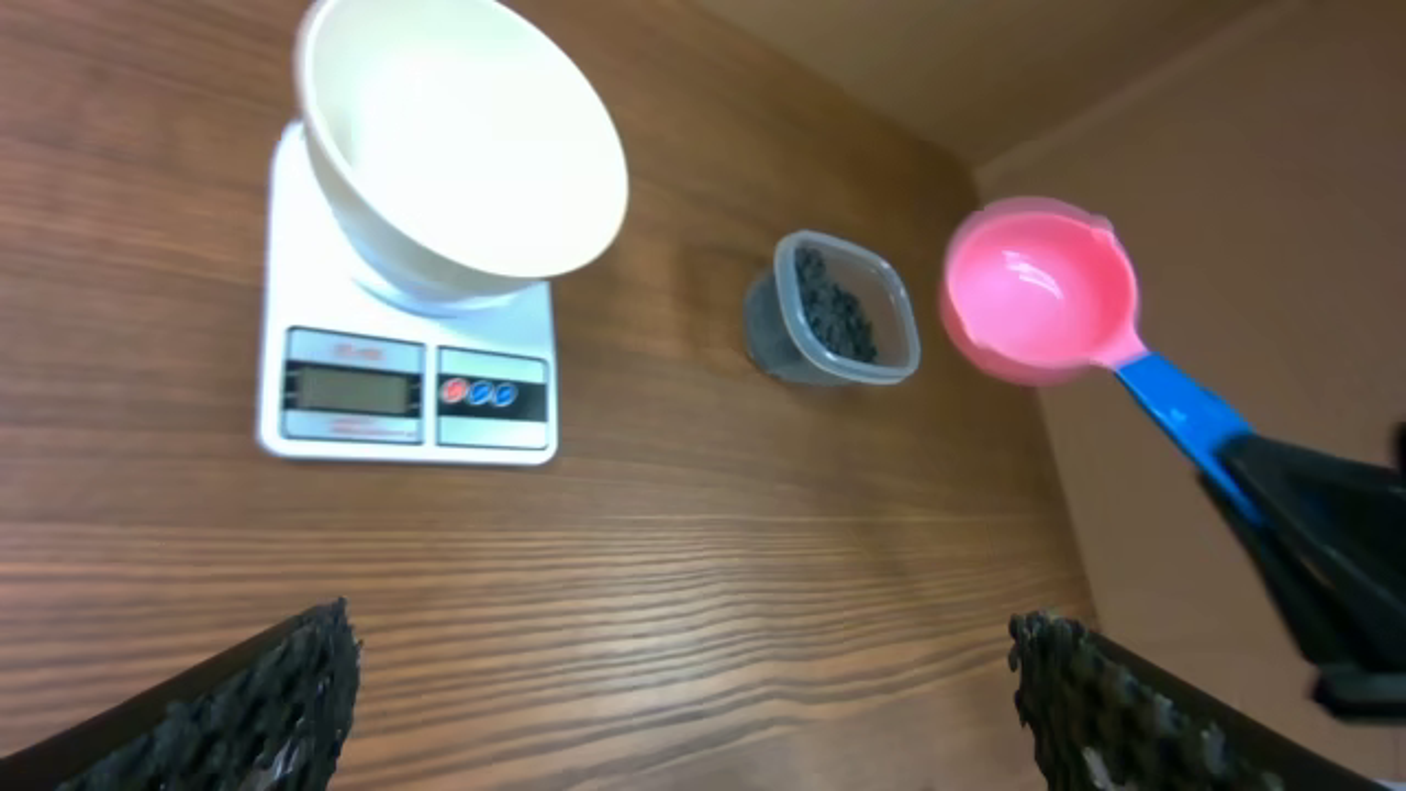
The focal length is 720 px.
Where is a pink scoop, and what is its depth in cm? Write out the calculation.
Position in the image: (1038, 282)
Endpoints: (1019, 199), (1055, 380)
Size in pixels = √((1055 − 1019)² + (380 − 199)²) = 185 px
Physical size ≈ 7.7 cm
Depth = focal length × physical size / size in pixels = 720 × 7.7 / 185 = 30.0 cm
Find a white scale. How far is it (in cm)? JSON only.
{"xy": [403, 381], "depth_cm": 36.8}
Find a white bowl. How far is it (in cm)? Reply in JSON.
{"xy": [466, 152], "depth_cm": 41.3}
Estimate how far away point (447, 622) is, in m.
0.36
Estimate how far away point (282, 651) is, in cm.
7.9
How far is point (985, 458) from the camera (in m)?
0.79
